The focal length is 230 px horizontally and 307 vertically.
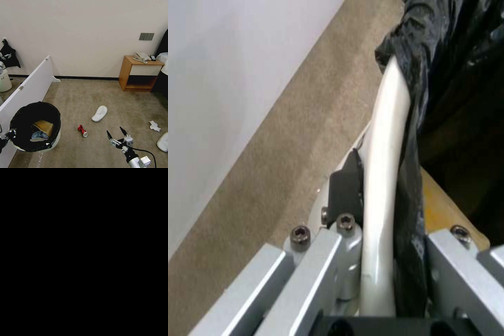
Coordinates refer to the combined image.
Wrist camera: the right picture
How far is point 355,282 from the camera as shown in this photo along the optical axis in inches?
3.77

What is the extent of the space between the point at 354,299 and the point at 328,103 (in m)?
0.67

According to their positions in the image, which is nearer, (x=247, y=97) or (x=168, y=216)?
(x=168, y=216)

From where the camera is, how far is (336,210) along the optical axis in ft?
0.34

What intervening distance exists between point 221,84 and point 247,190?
8.47 inches

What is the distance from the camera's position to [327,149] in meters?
0.67

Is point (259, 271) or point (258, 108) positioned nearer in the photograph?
point (259, 271)

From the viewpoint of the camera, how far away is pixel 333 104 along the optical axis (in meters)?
0.74

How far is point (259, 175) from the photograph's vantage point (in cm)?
56.0

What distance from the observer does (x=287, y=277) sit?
87 mm

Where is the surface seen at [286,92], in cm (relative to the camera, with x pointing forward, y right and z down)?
(68.5, -14.5, -16.8)

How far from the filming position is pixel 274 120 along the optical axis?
24.97 inches

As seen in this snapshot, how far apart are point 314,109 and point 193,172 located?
384 millimetres

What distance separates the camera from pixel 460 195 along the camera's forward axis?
222 millimetres

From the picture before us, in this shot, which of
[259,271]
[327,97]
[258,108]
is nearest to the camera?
[259,271]

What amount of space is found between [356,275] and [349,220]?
17mm

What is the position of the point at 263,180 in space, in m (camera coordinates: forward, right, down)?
(0.560, -0.175, 0.023)
